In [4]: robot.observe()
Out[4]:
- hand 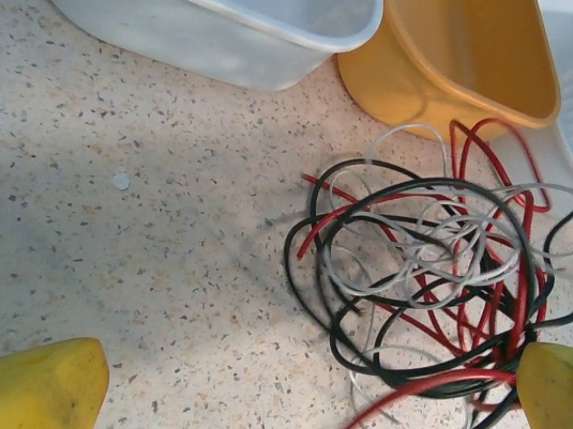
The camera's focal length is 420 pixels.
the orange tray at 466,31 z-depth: 13.8 inches
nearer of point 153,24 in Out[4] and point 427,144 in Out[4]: Point 153,24 in Out[4]
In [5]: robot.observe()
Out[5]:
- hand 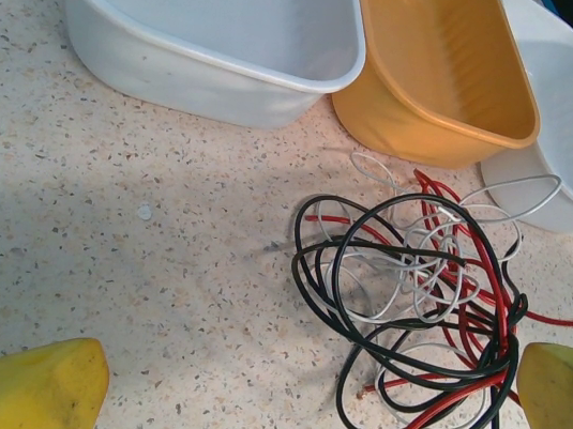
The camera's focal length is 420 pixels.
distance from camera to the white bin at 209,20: 11.0 inches
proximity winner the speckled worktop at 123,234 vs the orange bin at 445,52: The speckled worktop
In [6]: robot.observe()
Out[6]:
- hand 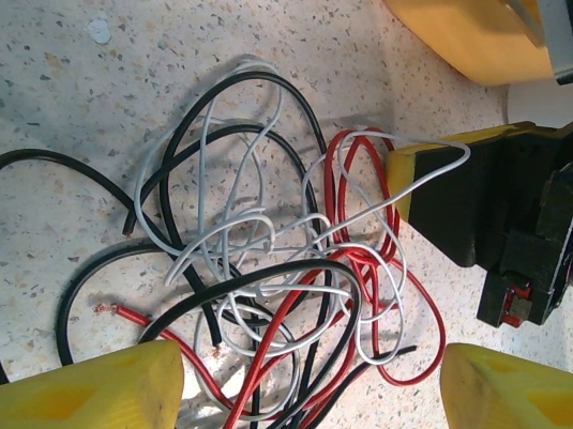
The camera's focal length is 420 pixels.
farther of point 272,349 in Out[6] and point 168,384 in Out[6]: Point 272,349 in Out[6]
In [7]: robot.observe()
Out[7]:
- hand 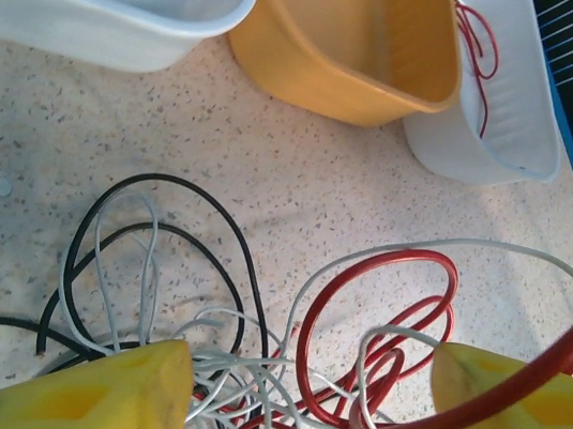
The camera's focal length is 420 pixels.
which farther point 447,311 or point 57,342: Point 447,311
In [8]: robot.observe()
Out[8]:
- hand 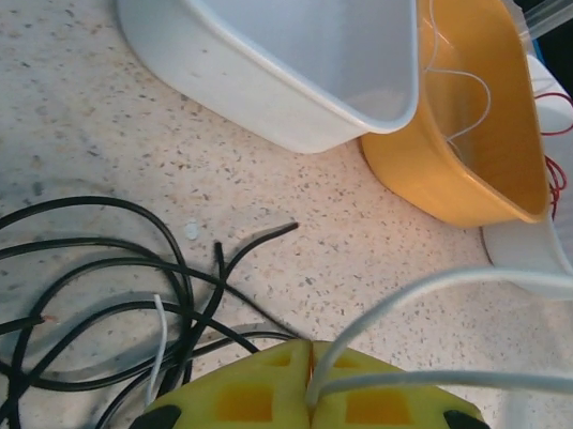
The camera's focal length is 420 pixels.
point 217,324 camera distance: 7.2 inches
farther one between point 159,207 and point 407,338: Point 407,338
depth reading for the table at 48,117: 6.8 inches
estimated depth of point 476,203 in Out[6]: 6.6 inches
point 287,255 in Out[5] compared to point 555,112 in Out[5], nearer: Point 287,255 in Out[5]
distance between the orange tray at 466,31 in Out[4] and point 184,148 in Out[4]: 11.1 inches
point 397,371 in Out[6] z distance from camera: 9.4 inches
